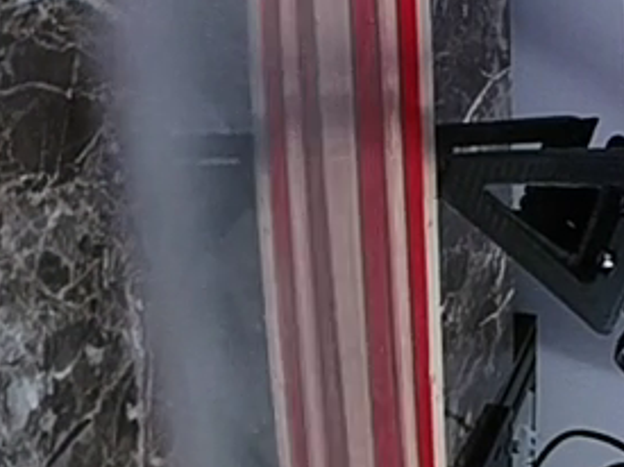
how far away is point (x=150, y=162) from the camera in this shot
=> That's 19.5 centimeters.
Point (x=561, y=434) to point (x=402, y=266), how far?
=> ~42.1 centimeters
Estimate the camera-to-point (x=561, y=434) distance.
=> Roughly 66.7 centimeters.
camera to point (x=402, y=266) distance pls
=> Close to 33.0 centimeters.
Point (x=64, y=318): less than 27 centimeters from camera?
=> yes
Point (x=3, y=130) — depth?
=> About 15.2 centimeters.
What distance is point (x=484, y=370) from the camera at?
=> Around 51.4 centimeters.
